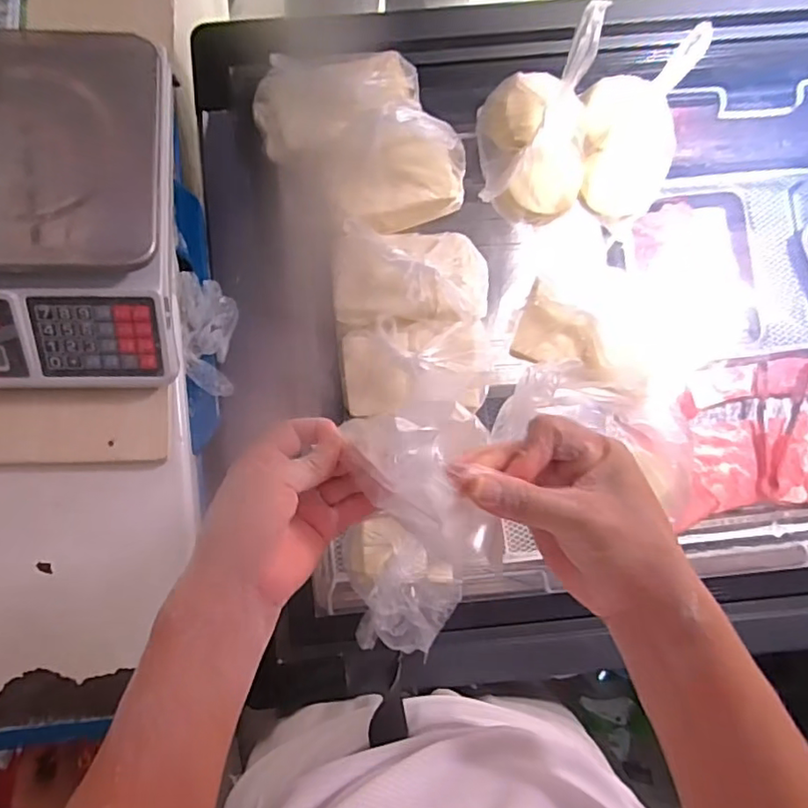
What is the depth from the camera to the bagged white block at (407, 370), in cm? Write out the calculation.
Edge pixels: (341, 373), (492, 365)
Physical size across the view ≈ 16.4 cm
Size in the image = √((492 − 341)² + (373 − 365)²) = 151 px
Focal length ≈ 590 px
Depth = focal length × physical size ÷ size in the image = 590 × 16.4 ÷ 151 = 64.1 cm
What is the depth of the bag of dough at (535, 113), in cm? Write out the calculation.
Edge pixels: (588, 2), (553, 221)
Physical size across the view ≈ 24.7 cm
Size in the image = √((588 − 553)² + (221 − 2)²) = 222 px
Depth = focal length × physical size ÷ size in the image = 590 × 24.7 ÷ 222 = 65.6 cm
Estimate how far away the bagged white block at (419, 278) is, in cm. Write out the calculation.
Edge pixels: (332, 278), (488, 278)
Physical size across the view ≈ 17.4 cm
Size in the image = 488 − 332 = 156 px
Depth = focal length × physical size ÷ size in the image = 590 × 17.4 ÷ 156 = 65.8 cm
